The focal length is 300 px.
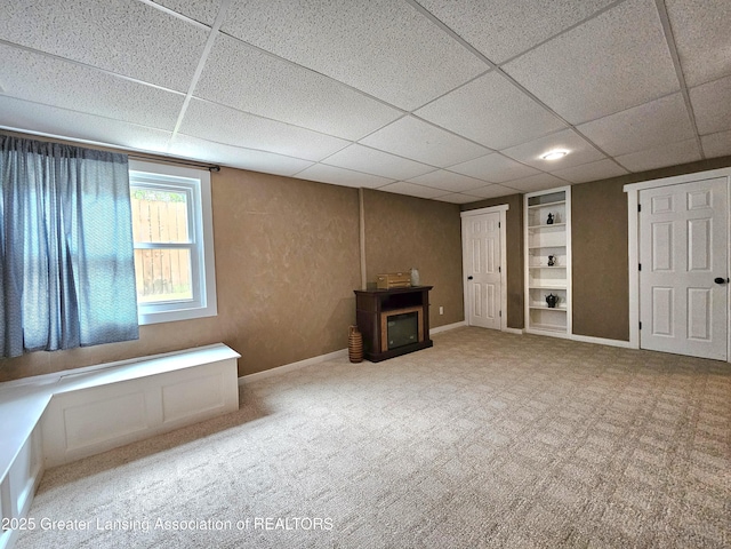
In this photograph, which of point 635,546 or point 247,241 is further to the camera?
point 247,241

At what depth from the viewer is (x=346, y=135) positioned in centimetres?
251

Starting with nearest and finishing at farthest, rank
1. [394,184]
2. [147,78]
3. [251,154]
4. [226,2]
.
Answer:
[226,2] → [147,78] → [251,154] → [394,184]

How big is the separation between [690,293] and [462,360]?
9.40 feet

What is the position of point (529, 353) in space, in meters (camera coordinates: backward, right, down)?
(-4.03, 2.18, 1.06)

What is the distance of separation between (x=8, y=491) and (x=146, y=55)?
2.18 metres

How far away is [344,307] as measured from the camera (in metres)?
4.23

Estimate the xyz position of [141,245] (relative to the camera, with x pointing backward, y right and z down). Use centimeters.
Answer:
(-283, -210, -27)

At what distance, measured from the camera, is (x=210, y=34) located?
1380 mm

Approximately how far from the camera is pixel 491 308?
5516 mm

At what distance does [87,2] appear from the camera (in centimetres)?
117

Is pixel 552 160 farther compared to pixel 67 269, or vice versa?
pixel 552 160

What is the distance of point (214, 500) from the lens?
5.51ft

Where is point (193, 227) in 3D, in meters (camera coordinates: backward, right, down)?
(-3.12, -1.77, -0.49)

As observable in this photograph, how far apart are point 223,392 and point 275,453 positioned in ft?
2.99

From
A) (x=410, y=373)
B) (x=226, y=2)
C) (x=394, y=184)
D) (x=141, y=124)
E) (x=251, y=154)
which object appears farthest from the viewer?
(x=394, y=184)

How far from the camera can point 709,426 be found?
219 centimetres

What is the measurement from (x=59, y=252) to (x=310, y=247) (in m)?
2.26

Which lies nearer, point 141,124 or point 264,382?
point 141,124

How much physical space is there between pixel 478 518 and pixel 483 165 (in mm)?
3215

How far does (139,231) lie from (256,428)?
2093 mm

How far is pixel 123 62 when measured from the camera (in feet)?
5.01

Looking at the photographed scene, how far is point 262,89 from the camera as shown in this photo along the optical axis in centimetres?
182
